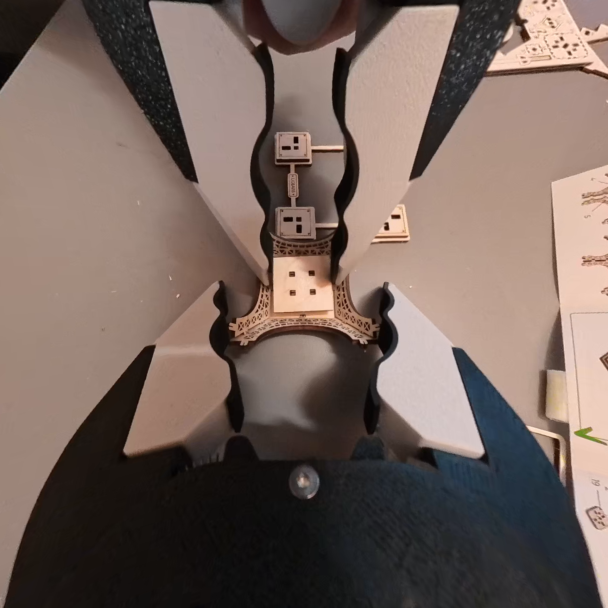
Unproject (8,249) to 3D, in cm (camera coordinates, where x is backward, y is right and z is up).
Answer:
(-15.4, -17.9, 3.3)

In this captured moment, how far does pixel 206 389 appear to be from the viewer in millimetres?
72

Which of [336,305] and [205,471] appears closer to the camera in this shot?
[205,471]

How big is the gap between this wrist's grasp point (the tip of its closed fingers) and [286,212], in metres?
0.045

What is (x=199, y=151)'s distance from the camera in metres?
0.079

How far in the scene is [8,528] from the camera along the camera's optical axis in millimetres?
119

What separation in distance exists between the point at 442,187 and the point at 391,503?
0.188 meters

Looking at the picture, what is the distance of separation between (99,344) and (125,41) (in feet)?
0.450

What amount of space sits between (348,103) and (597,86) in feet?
0.897

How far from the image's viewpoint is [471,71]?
0.066m

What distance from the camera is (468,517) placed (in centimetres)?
4.5

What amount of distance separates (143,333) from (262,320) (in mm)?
69

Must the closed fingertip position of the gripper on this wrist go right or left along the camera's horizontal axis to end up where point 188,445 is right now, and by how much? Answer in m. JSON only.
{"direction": "left", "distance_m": 0.028}

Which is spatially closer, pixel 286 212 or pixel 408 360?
pixel 408 360

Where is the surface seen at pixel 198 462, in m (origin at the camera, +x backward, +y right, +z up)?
(-0.065, -0.027, -0.041)

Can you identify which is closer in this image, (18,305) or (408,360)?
(408,360)

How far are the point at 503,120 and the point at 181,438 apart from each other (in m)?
0.274

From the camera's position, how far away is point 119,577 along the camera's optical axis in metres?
0.039

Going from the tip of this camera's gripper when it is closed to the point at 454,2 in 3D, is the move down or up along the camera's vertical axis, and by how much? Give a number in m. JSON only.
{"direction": "up", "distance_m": 0.054}

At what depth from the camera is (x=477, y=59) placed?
65 millimetres

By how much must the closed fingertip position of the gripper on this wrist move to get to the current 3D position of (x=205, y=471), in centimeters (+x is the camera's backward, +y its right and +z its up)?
(10.2, -2.0, -4.8)

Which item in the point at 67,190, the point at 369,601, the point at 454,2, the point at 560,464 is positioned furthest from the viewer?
the point at 67,190

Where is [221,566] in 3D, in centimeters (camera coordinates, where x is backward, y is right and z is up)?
(-4.0, -1.3, -4.1)

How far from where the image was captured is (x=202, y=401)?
2.71 inches

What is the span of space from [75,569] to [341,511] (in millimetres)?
45

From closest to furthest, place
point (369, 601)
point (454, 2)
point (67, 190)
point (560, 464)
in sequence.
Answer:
point (369, 601) < point (454, 2) < point (560, 464) < point (67, 190)

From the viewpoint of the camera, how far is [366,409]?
13.2cm
